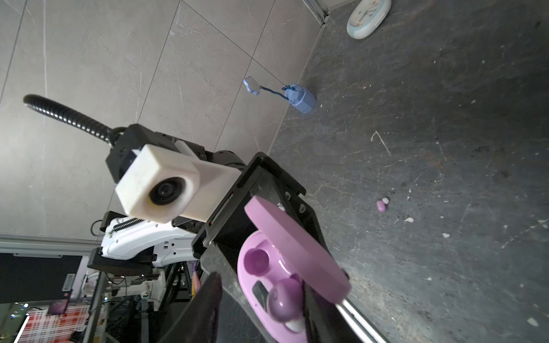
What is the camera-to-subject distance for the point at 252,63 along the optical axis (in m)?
0.688

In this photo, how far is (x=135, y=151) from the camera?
102 mm

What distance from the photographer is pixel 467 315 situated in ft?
0.899

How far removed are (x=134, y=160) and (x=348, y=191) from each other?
0.453 metres

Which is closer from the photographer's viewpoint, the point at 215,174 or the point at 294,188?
the point at 215,174

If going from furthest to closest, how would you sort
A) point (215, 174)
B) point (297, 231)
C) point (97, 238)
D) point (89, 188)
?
1. point (97, 238)
2. point (89, 188)
3. point (215, 174)
4. point (297, 231)

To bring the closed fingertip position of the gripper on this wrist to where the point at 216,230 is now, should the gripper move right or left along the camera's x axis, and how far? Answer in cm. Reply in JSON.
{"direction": "left", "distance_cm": 3.5}

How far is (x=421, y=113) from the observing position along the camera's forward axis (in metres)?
0.384

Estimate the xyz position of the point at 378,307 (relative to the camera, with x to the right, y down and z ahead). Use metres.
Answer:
(0.213, 0.235, 0.355)

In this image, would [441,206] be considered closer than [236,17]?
Yes

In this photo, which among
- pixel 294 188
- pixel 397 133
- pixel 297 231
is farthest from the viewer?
pixel 397 133

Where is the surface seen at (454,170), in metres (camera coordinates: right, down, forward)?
(0.325, -0.002, 0.325)

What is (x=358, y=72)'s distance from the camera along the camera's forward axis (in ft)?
1.731

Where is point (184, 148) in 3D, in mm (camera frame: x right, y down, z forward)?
(-55, -15, 133)

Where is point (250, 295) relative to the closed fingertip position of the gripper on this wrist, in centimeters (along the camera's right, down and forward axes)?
(-0.6, 1.5, 1.4)

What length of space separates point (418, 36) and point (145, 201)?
604mm

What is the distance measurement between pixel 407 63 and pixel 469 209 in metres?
0.313

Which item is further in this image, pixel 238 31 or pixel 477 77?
pixel 238 31

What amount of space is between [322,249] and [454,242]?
355 mm

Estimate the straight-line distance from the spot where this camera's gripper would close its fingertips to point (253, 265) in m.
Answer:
0.024

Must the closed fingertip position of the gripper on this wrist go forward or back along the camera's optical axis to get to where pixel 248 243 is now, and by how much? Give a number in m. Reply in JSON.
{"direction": "forward", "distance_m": 0.027}

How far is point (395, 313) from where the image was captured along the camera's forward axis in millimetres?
333

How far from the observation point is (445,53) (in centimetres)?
38.0

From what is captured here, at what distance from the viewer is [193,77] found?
0.610 meters

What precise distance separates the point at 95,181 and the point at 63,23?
1.208 feet

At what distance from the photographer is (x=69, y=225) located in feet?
1.851

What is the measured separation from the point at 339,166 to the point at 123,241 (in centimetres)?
49.4
